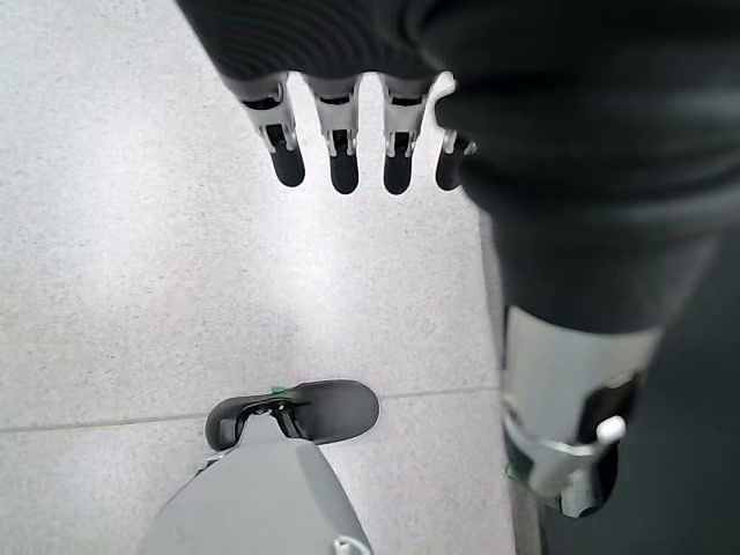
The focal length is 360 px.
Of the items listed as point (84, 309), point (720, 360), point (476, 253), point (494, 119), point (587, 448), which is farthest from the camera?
point (476, 253)

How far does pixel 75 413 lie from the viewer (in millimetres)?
427

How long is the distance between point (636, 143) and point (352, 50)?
5.2cm

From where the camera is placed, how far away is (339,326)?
502 mm

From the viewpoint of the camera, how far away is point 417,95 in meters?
0.142

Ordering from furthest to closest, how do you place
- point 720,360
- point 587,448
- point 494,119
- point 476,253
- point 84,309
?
point 476,253, point 84,309, point 720,360, point 587,448, point 494,119

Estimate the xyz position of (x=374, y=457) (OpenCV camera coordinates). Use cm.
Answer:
(-0.4, 20.7, 47.1)

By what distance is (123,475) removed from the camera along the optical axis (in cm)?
42.3

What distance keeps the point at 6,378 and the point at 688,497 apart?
0.697 meters

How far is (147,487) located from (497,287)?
20.93 inches

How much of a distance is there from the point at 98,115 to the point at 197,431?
457 millimetres

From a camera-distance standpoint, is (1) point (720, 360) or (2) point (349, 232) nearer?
(1) point (720, 360)

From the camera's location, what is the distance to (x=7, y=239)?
1.478 feet

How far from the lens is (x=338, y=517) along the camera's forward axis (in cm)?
19.2

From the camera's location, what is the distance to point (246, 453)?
0.836ft

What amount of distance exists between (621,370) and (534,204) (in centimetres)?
4.0

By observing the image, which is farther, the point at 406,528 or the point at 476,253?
the point at 476,253

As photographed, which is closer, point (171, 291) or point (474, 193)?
point (474, 193)

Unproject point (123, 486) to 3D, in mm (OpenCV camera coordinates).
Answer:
(-296, 218, 420)

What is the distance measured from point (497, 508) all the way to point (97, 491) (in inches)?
19.43

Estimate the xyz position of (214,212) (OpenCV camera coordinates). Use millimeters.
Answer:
(-229, -123, 508)

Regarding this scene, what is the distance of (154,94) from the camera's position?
52.6 centimetres

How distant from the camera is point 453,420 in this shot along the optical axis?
49.8cm
